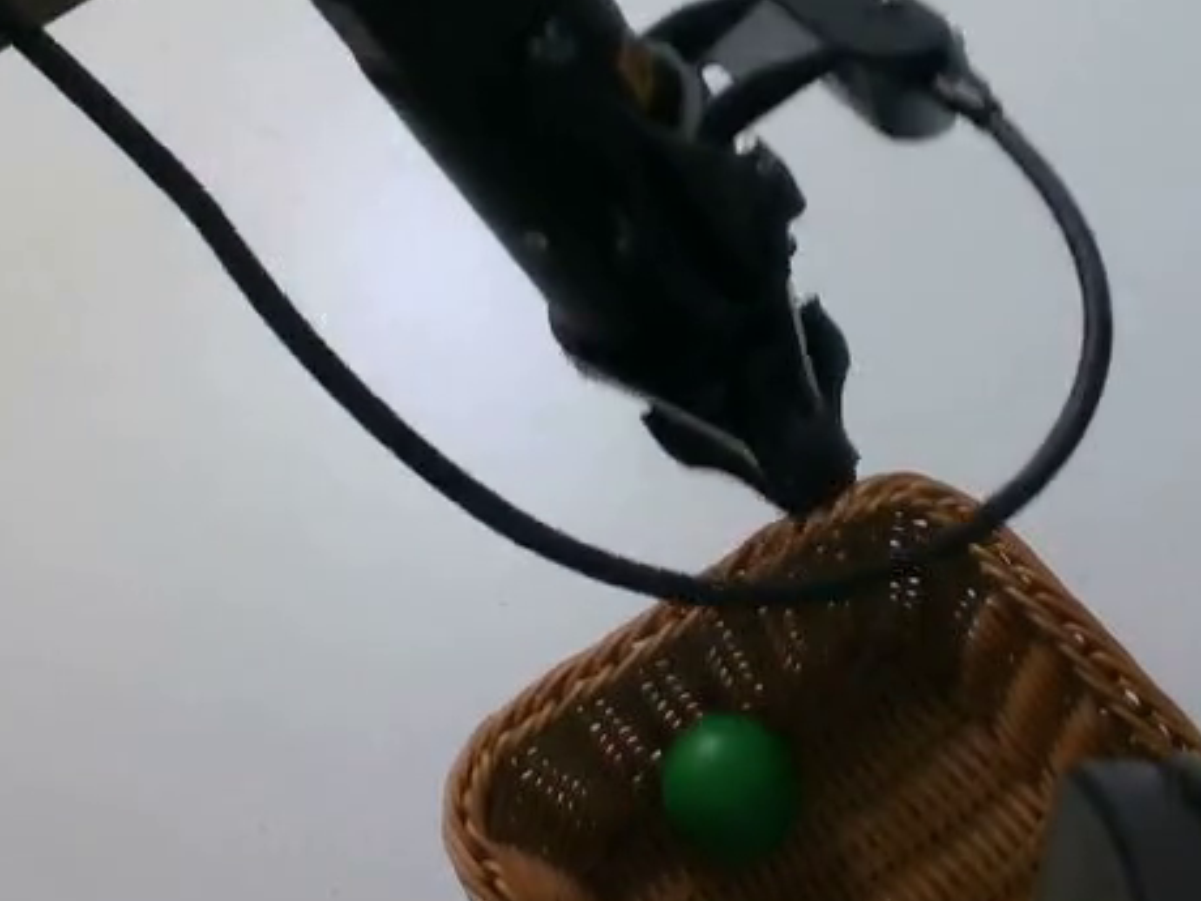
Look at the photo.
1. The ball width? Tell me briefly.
Width-wise, the ball comes in at 44 millimeters.
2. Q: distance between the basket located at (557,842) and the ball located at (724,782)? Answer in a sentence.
The 3D distance between the basket and the ball comes to 56 millimeters.
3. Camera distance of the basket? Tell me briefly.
The basket lies at roughly 505 millimeters from the camera.
